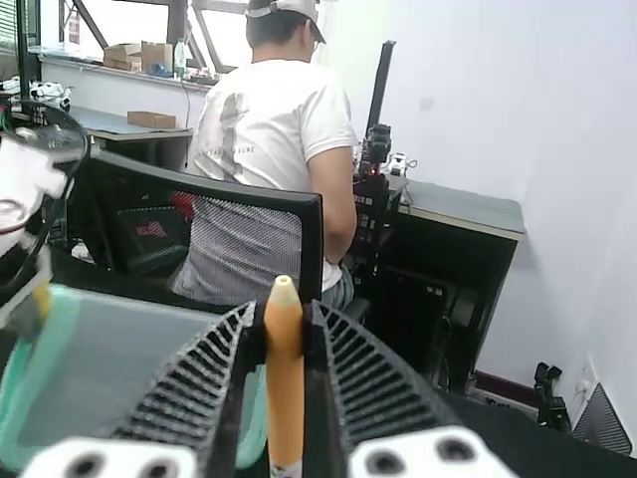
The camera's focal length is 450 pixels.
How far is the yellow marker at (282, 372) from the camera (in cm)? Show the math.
Real span ≈ 1.1 cm
Opposite edges: (267, 373), (303, 372)
Span in the image = √((303 - 267)² + (373 - 372)²) = 36 px
Depth = focal length · real span / span in the image = 450 · 1.1 / 36 = 13.8 cm
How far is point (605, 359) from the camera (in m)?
1.373
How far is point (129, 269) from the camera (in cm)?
81.4
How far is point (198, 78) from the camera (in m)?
2.316
